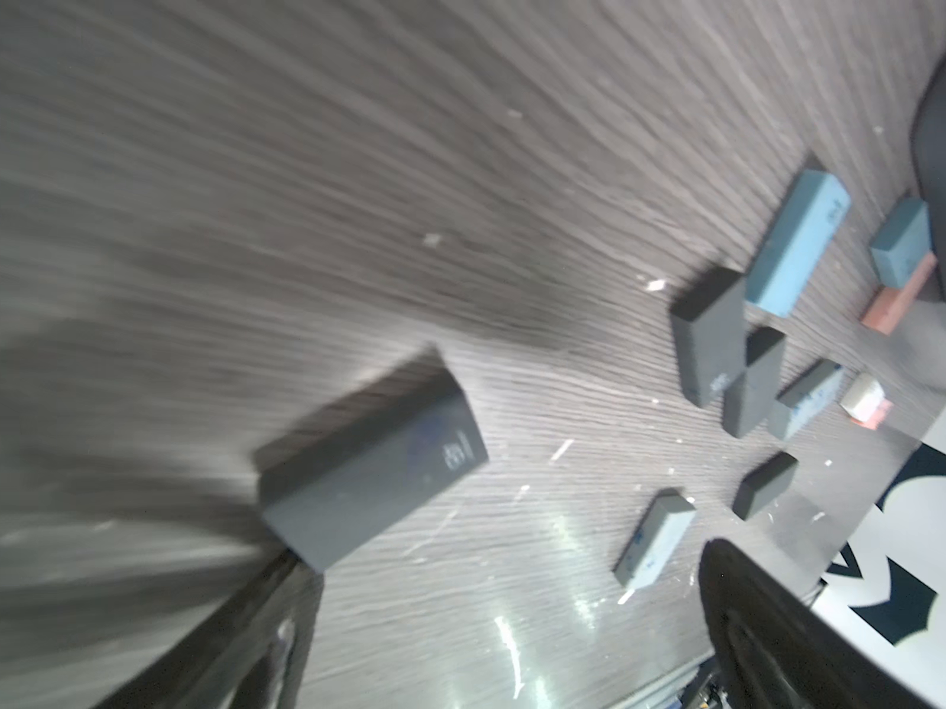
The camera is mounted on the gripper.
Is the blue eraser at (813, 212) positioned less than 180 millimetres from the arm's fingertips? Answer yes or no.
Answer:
yes
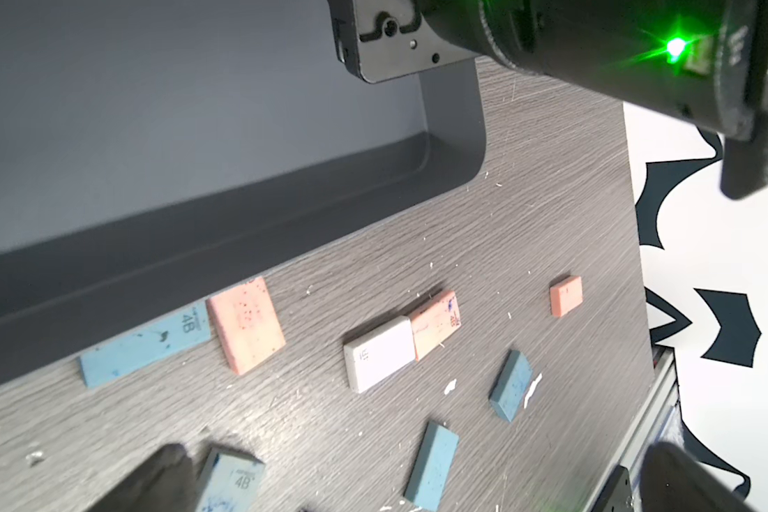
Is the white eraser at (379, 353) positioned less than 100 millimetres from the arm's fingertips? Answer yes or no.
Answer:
no
